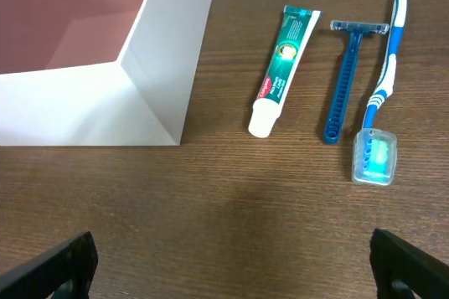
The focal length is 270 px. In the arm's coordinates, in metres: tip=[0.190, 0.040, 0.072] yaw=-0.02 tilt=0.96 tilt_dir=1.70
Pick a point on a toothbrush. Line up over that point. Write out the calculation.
Toothbrush: at (379, 90)
Where the gripper would land: (255, 271)
Gap right in the image ~ 0.099 m
Gap up in the image ~ 0.118 m
Image right, in the arm's axes = (cos(yaw), sin(yaw)) = (cos(-0.02), sin(-0.02)) = (1.000, -0.020)
Image up, in the arm's axes = (-sin(yaw), cos(yaw)) = (0.020, 1.000)
Move = gap right * image right + gap up * image up = 0.099 * (1.000, -0.020) + 0.118 * (0.020, 1.000) = (0.101, 0.116) m
Target = tip + move = (0.190, 0.040) + (0.101, 0.116) = (0.291, 0.156) m
Length of the move = sqrt(0.101**2 + 0.116**2) = 0.154 m
Lined up before moving (within 0.02 m)? 0.154 >= 0.02, so no
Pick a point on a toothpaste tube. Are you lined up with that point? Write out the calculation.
Toothpaste tube: at (284, 69)
Where the gripper would land: (255, 271)
Gap right in the image ~ 0.032 m
Gap up in the image ~ 0.144 m
Image right, in the arm's axes = (cos(yaw), sin(yaw)) = (cos(-0.02), sin(-0.02)) = (1.000, -0.020)
Image up, in the arm's axes = (-sin(yaw), cos(yaw)) = (0.020, 1.000)
Move = gap right * image right + gap up * image up = 0.032 * (1.000, -0.020) + 0.144 * (0.020, 1.000) = (0.035, 0.143) m
Target = tip + move = (0.190, 0.040) + (0.035, 0.143) = (0.225, 0.183) m
Length of the move = sqrt(0.035**2 + 0.143**2) = 0.147 m
Lined up (within 0.02 m)? 0.147 >= 0.02, so no
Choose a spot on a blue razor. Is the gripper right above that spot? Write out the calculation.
Blue razor: at (342, 81)
Where the gripper would land: (255, 271)
Gap right in the image ~ 0.075 m
Gap up in the image ~ 0.134 m
Image right, in the arm's axes = (cos(yaw), sin(yaw)) = (cos(-0.02), sin(-0.02)) = (1.000, -0.020)
Image up, in the arm's axes = (-sin(yaw), cos(yaw)) = (0.020, 1.000)
Move = gap right * image right + gap up * image up = 0.075 * (1.000, -0.020) + 0.134 * (0.020, 1.000) = (0.078, 0.133) m
Target = tip + move = (0.190, 0.040) + (0.078, 0.133) = (0.268, 0.173) m
Length of the move = sqrt(0.078**2 + 0.133**2) = 0.154 m
Lined up (within 0.02 m)? 0.154 >= 0.02, so no
